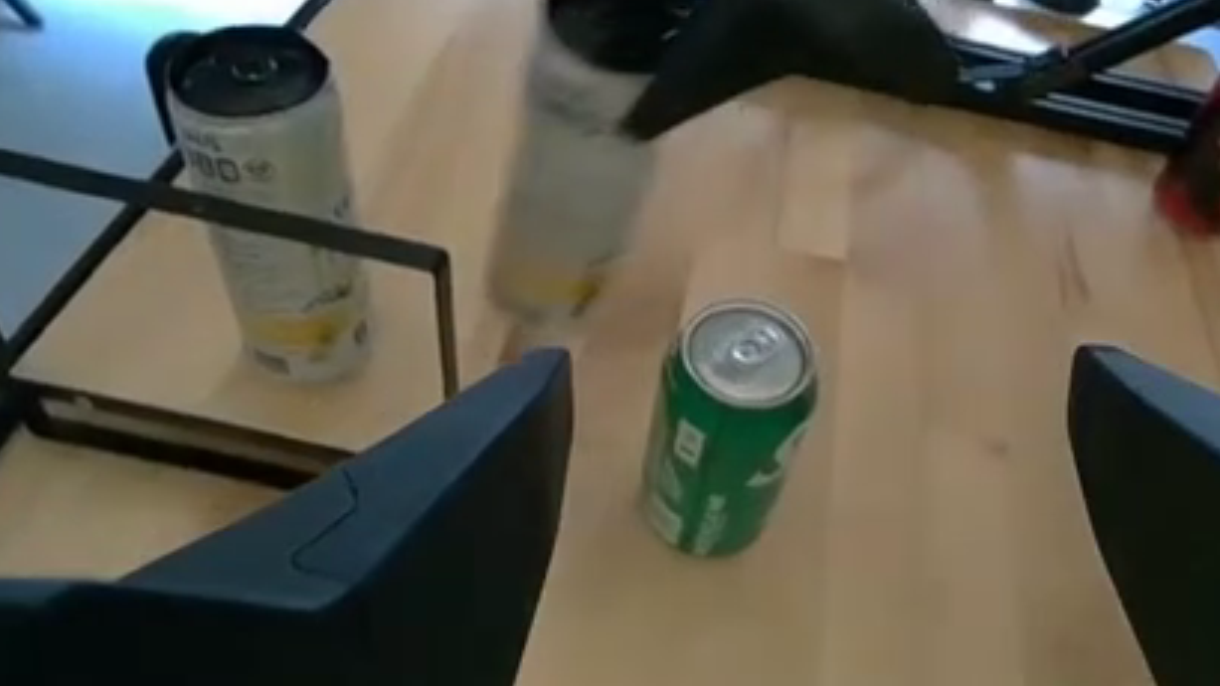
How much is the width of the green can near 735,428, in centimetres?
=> I'd put it at 5.9 cm.
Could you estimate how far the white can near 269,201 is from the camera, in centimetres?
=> I'd say 34.2 cm.
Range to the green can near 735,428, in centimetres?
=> Maybe 37.4 cm.
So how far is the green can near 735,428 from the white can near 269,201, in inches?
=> Straight line: 7.5 in.
